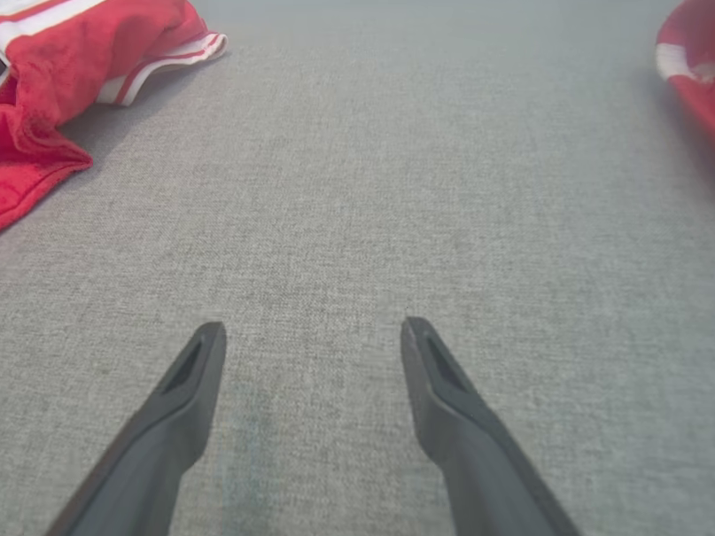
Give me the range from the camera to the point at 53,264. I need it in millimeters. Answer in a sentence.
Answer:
It's about 153 mm away.
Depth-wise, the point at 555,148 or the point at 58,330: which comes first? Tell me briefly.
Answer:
The point at 58,330, by the look of it.
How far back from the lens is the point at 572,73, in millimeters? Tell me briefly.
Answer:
About 212 mm.
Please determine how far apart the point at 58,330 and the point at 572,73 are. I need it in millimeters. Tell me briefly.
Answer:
Roughly 239 mm.
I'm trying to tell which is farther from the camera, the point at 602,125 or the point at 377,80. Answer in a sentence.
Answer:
The point at 377,80 lies farther out.
